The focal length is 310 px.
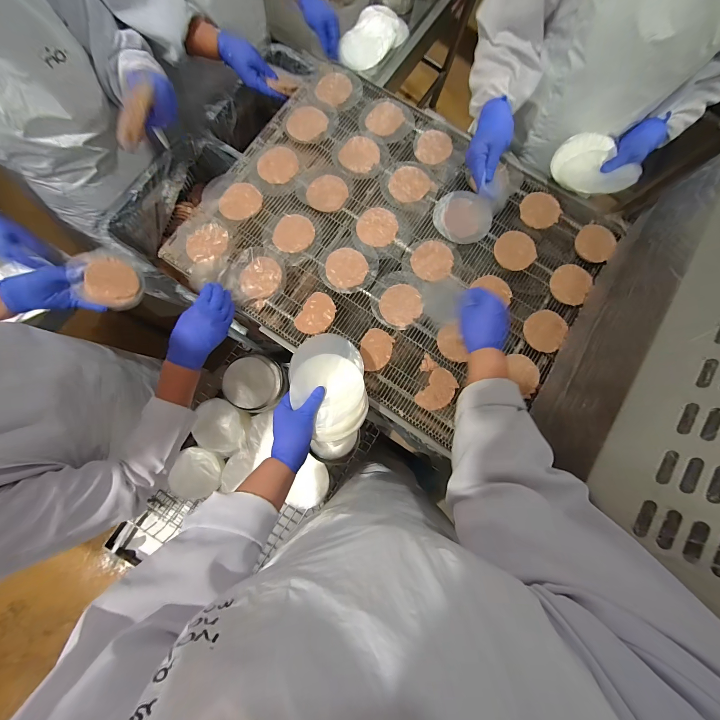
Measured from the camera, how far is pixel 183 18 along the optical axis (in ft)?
2.09

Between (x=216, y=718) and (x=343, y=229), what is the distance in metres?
0.67

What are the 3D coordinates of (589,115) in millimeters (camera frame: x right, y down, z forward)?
(443, -470, 591)

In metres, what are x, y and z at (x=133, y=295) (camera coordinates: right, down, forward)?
(-0.479, -0.135, 0.648)

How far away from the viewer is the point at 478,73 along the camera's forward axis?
1.926ft

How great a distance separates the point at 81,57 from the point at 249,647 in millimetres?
990

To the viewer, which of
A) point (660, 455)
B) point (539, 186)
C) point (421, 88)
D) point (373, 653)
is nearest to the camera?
point (373, 653)

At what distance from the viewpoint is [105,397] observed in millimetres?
557

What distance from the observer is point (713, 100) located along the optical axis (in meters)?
0.58

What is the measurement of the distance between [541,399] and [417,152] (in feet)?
1.91

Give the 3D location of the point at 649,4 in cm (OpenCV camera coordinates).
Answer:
(42.5, -52.1, 45.0)

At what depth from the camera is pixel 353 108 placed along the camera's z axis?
2.271ft

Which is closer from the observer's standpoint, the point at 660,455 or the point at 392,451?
the point at 660,455

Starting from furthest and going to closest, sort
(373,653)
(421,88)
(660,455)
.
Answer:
1. (421,88)
2. (660,455)
3. (373,653)

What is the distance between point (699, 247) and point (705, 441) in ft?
0.91

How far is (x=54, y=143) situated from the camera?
0.65m

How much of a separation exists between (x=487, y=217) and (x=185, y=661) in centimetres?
76.2

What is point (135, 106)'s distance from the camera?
478mm

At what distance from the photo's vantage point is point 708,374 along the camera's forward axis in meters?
0.34

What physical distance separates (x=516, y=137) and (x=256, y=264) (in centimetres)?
69.1

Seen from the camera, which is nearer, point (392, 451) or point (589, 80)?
point (589, 80)

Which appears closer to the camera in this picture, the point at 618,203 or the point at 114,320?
the point at 114,320

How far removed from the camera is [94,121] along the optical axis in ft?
2.17
